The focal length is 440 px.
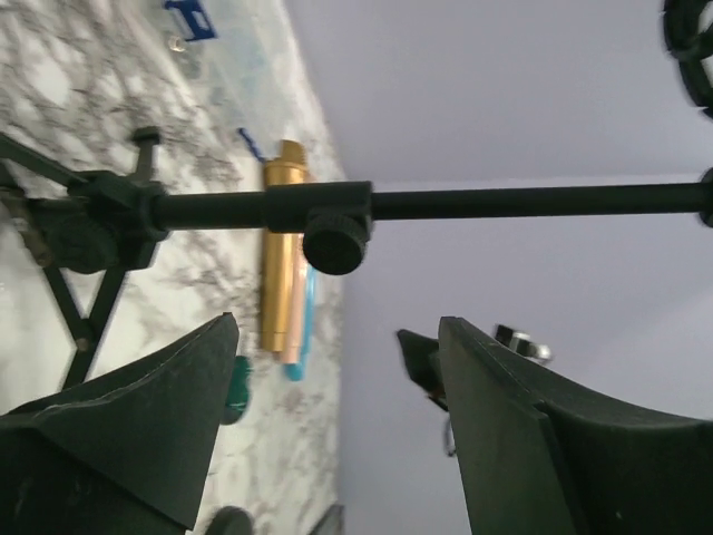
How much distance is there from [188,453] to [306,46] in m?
0.67

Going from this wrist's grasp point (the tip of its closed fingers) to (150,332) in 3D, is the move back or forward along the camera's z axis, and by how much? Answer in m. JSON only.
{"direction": "forward", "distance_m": 0.135}

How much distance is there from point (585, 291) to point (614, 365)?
0.17 meters

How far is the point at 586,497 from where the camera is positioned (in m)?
0.06

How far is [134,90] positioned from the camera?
0.27 meters

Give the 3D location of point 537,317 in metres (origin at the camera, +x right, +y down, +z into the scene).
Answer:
(0.398, 0.099, 0.971)

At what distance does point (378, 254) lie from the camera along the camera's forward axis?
105.1cm

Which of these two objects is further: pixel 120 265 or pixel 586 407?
pixel 120 265

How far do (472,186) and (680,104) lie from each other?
1.409 ft

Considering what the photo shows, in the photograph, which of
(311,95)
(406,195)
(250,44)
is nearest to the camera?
(406,195)

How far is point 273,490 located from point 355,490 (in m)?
0.46

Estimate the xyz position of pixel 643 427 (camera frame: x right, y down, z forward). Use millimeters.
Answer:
(30, 16, 46)

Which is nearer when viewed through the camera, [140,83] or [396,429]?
[140,83]

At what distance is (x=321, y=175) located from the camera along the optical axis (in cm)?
78.5

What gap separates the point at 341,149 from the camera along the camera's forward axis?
948mm

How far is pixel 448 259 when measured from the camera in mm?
1031

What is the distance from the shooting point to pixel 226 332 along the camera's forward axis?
0.14 meters

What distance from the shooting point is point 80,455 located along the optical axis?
0.212 feet

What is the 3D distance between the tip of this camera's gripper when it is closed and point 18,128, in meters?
0.17

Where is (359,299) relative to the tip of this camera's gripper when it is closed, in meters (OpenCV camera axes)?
(0.006, 0.043, 0.877)

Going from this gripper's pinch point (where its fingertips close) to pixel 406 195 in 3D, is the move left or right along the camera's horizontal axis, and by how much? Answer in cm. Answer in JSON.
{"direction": "right", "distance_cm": 2.3}

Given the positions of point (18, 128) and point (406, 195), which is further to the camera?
point (18, 128)

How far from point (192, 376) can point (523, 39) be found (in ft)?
2.28

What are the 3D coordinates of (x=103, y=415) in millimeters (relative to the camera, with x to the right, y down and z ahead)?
(-42, 23, 71)

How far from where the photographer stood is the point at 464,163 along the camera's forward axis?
3.244 ft

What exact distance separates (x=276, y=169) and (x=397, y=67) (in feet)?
1.11

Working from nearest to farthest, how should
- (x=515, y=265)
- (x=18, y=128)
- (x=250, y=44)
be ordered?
(x=18, y=128)
(x=250, y=44)
(x=515, y=265)
